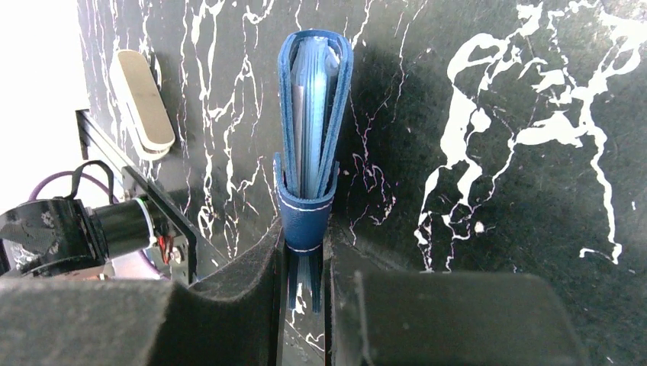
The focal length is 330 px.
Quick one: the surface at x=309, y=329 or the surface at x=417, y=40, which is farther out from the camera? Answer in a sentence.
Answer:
The surface at x=309, y=329 is the farther one.
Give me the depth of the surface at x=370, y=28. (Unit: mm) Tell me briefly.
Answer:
About 151mm.
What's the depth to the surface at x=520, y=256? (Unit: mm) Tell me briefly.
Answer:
Close to 127mm.
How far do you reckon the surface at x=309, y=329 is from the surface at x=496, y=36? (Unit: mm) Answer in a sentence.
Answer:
The distance is about 209mm.
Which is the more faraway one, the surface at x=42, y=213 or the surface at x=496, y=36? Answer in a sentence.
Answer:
The surface at x=42, y=213, it's more distant.
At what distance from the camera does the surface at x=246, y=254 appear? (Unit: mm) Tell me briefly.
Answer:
Somewhere near 99mm.
